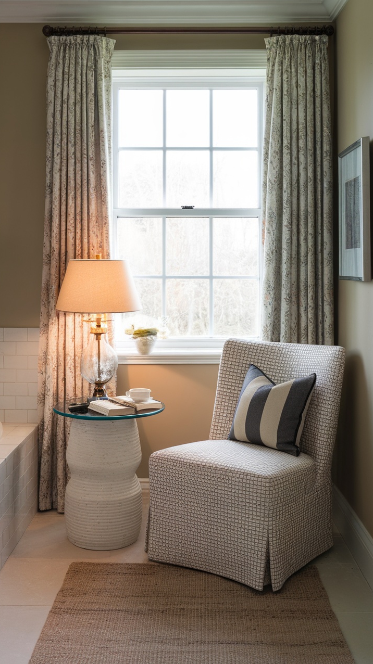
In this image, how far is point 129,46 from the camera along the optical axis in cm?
319

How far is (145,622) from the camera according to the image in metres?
2.12

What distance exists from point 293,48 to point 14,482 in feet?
8.69

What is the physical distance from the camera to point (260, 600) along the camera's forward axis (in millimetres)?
2250

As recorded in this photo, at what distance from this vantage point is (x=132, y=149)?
3402 millimetres

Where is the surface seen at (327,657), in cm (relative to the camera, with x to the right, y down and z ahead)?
(47, 108, 192)

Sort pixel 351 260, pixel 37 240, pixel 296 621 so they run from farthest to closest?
1. pixel 37 240
2. pixel 351 260
3. pixel 296 621

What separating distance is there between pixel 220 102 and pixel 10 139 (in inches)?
48.1

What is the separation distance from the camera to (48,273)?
3157 mm

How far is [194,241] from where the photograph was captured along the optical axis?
342cm

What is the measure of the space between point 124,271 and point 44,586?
1.46 metres

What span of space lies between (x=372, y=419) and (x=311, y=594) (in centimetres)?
77

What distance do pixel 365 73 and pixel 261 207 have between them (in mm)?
915

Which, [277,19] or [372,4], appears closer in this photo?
[372,4]

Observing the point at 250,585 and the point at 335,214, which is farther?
the point at 335,214

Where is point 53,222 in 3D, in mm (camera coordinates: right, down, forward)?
(-711, -586, 3104)

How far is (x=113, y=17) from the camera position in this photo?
3147 millimetres

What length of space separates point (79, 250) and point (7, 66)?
1.09m

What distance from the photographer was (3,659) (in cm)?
191

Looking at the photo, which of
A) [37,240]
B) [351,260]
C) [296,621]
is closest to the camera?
[296,621]

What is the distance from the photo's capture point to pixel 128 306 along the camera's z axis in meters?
2.83

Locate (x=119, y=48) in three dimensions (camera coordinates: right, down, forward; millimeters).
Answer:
(-372, -1565, 3193)
